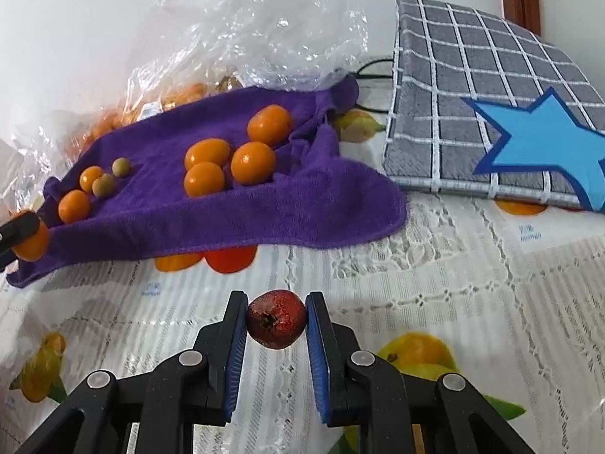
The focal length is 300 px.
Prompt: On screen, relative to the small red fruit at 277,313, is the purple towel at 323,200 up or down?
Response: up

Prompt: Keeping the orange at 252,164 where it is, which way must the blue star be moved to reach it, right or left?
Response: left

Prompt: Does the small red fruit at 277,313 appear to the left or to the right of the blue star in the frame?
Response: left

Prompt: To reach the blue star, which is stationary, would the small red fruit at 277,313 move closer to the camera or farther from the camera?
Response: farther

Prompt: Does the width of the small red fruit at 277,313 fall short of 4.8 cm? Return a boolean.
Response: true

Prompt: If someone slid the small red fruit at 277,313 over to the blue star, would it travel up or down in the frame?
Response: up

